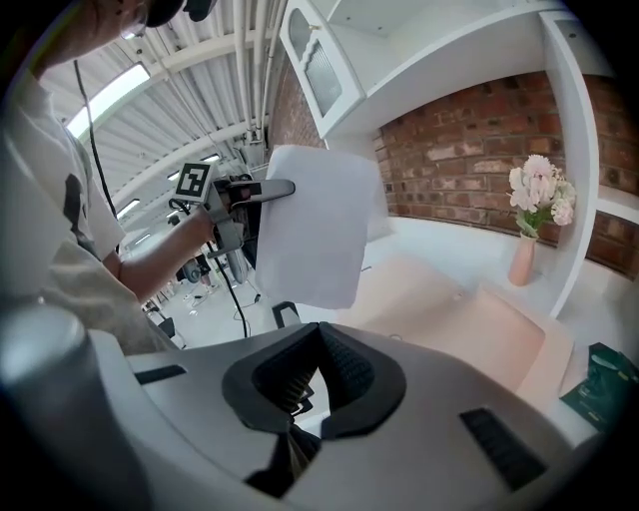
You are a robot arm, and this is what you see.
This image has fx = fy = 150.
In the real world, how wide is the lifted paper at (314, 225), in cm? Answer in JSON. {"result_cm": 19.0}
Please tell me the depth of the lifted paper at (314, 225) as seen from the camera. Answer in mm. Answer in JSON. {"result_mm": 250}
